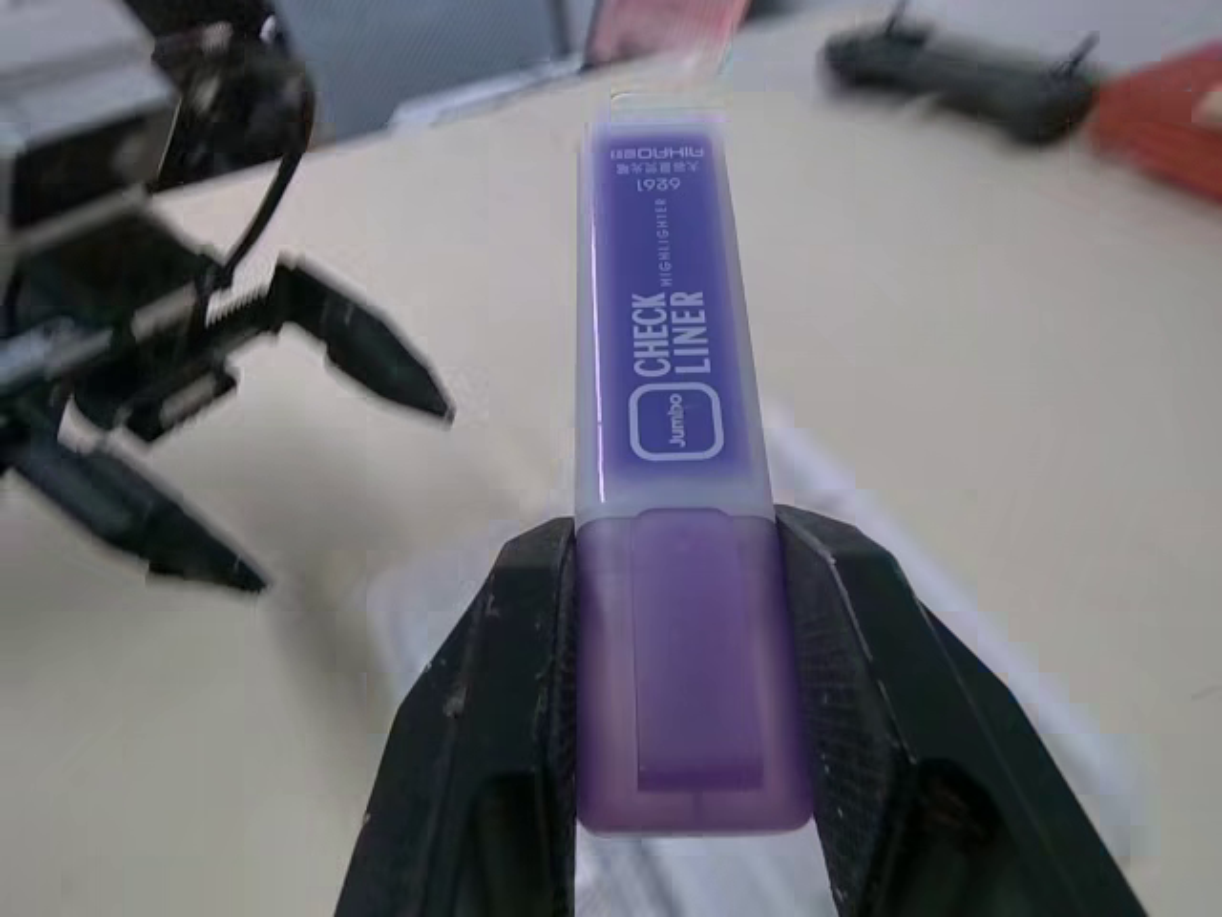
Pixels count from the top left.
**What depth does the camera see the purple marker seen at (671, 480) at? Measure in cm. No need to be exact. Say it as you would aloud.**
Nine centimetres

